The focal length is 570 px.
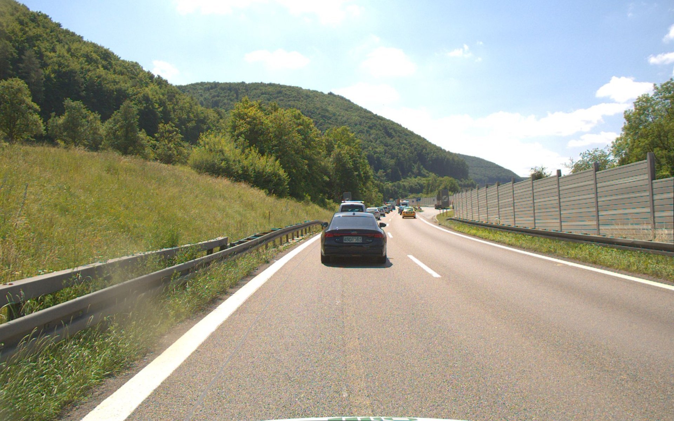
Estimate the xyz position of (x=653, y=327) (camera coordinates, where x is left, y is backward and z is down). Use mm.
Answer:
(-4104, -7475, 1516)

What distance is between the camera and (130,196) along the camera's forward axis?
2357cm

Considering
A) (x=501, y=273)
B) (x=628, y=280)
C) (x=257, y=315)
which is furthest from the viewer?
(x=501, y=273)

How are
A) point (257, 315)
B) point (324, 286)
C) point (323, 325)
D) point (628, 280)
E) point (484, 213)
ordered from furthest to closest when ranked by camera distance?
point (484, 213)
point (628, 280)
point (324, 286)
point (257, 315)
point (323, 325)

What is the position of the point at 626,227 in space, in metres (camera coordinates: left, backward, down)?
(-9.71, -19.35, 0.66)

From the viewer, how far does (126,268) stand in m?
7.09

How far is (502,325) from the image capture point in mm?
7587

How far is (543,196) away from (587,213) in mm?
5337

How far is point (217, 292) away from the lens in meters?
9.63

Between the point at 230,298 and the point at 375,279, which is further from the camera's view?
the point at 375,279

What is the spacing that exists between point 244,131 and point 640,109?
167ft

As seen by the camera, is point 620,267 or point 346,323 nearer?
point 346,323

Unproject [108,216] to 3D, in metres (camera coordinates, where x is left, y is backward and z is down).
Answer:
(7.27, -17.65, 0.29)

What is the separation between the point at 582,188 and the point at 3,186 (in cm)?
2028

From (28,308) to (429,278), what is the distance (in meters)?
9.33

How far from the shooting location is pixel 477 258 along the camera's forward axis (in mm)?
17959

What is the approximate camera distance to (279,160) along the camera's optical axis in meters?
68.5

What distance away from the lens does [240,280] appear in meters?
11.8

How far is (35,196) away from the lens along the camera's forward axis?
45.6 feet

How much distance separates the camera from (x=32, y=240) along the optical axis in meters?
11.5

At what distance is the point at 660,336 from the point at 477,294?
12.2 feet

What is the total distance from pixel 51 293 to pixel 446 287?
767cm

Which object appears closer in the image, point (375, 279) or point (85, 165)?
point (375, 279)
